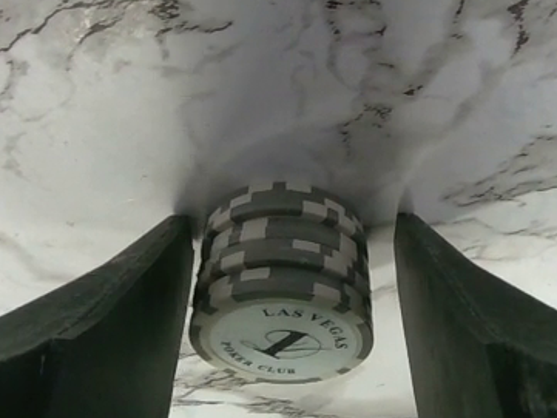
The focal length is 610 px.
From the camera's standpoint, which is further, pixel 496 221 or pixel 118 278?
pixel 496 221

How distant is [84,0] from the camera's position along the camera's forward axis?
10.7cm

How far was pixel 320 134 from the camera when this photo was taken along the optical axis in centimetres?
12.8

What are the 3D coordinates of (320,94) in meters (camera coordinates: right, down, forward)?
(0.008, -0.023, 0.120)

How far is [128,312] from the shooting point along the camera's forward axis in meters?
0.102

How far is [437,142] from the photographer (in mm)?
128

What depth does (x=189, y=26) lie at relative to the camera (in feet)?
0.360

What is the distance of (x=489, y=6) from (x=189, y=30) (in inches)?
2.15

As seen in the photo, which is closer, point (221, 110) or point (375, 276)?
point (221, 110)

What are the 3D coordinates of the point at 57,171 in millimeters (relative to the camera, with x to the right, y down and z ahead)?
(-50, -9, 142)

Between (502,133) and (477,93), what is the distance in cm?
1.3

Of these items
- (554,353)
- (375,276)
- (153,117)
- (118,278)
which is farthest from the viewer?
(375,276)

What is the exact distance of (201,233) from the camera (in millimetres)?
156

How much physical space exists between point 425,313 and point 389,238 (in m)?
0.048

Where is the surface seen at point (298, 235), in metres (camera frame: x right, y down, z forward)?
(0.004, 0.005, 0.128)

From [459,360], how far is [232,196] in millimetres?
73

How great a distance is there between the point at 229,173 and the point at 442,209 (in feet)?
0.168

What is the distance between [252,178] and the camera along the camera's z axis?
0.458 feet

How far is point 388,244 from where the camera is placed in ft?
0.511

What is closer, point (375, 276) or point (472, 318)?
point (472, 318)

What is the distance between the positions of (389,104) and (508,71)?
2.4 cm

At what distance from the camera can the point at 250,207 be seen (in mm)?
135

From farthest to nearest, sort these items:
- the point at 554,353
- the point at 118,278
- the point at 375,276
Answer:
the point at 375,276
the point at 118,278
the point at 554,353
